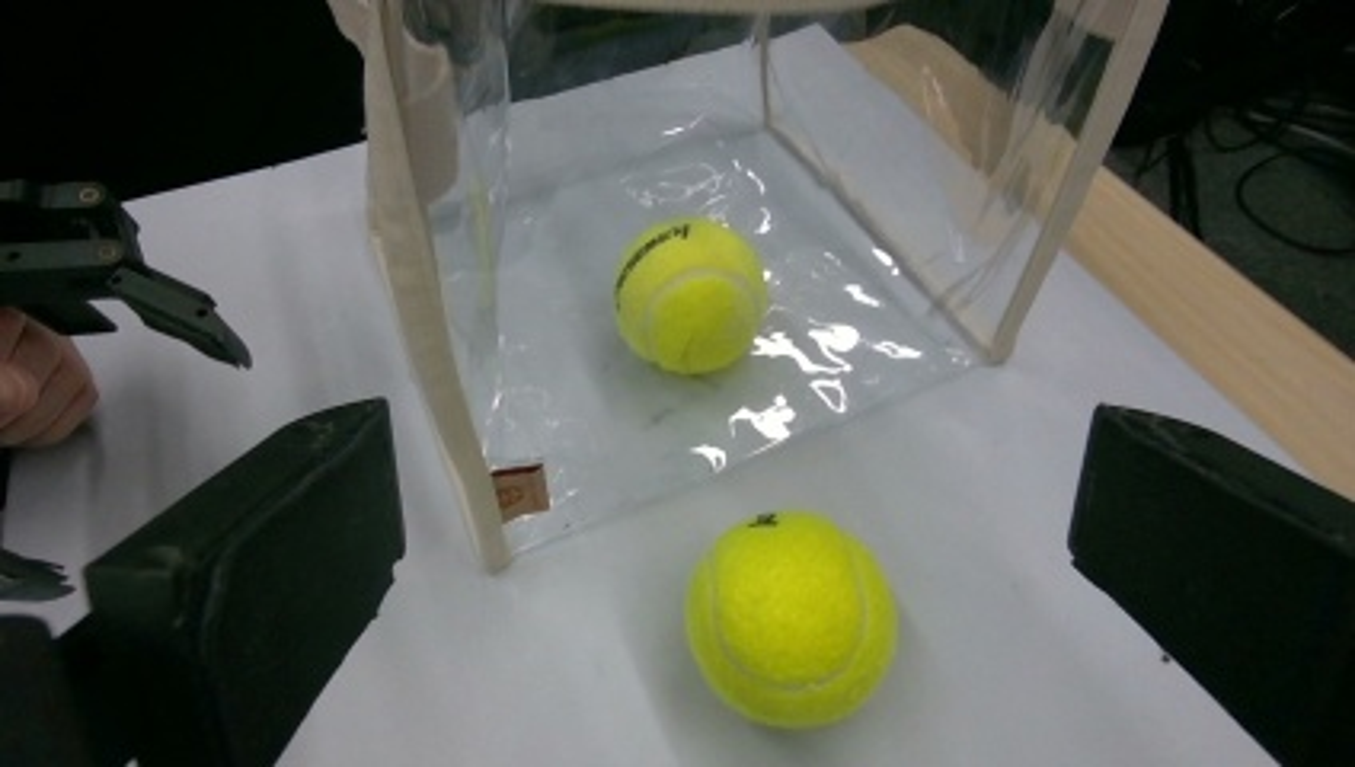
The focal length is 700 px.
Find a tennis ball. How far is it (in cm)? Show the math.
Location: (794, 615)
Edge pixels: (742, 524), (839, 718)
Apparent size = √((839 - 742)² + (718 - 524)²) = 217 px
Physical size ≈ 6.2 cm
Distance = focal length × physical size / apparent size = 700 × 6.2 / 217 = 20.0 cm
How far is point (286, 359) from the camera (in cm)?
32.5
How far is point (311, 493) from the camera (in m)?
0.067
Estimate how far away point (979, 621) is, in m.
0.256
